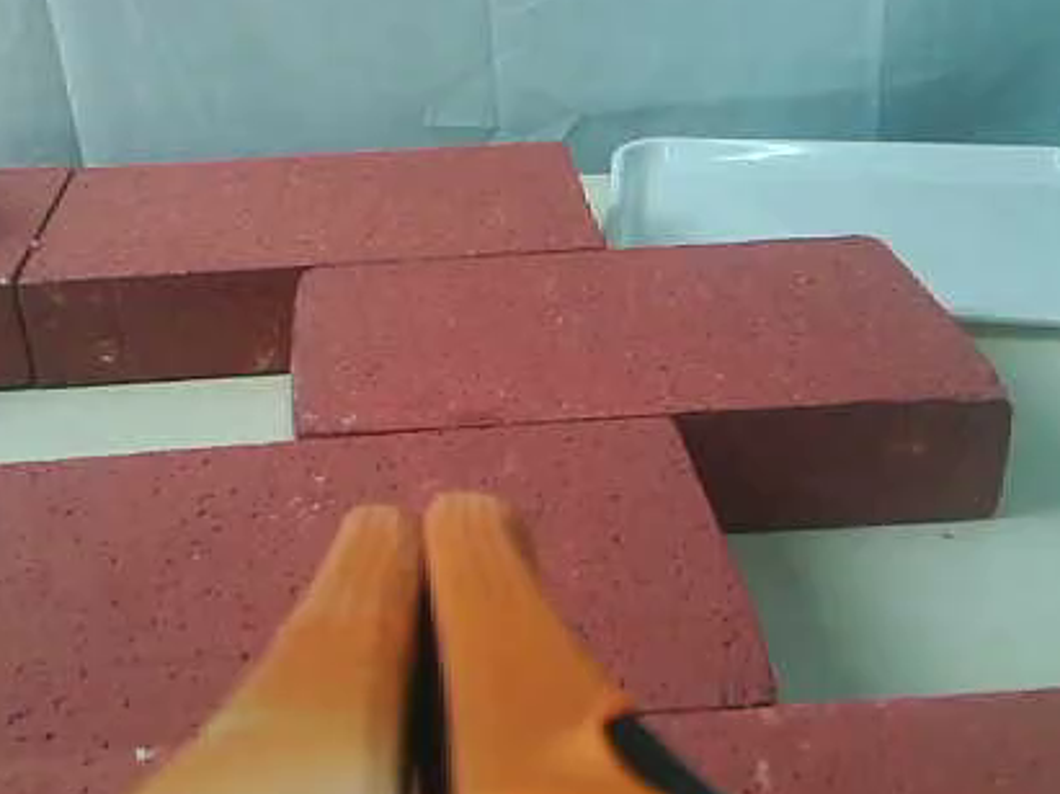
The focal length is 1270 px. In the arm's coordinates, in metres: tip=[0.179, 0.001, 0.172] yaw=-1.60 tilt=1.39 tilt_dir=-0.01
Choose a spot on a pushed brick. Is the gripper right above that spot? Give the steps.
Pushed brick: at (52, 607)
Spot straight below the gripper: below the image
Offset right in the image: about -0.108 m
Offset up in the image: about 0.157 m
Image right, in the arm's axes = (cos(yaw), sin(yaw)) = (cos(-1.60), sin(-1.60)) = (-0.029, -1.000)
Image up, in the arm's axes = (-sin(yaw), cos(yaw)) = (1.000, -0.029)
Move = offset right * image right + offset up * image up = -0.108 * (-0.029, -1.000) + 0.157 * (1.000, -0.029) = (0.160, 0.103) m
Target = tip + move = (0.179, 0.001) + (0.160, 0.103) = (0.339, 0.104) m
Length of the move = sqrt(0.160^2 + 0.103^2) = 0.190 m
Lined up (within 0.02 m)? 0.190 >= 0.02, so no
